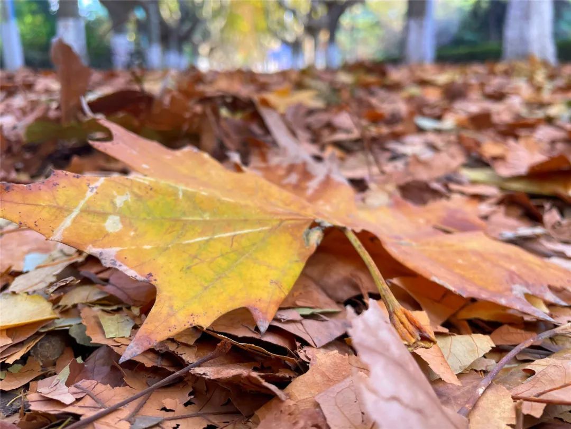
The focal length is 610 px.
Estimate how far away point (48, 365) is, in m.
0.36
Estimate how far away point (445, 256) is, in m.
0.41
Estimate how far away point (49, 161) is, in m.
0.61
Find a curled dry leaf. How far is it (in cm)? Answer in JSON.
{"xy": [69, 78], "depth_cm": 53.3}
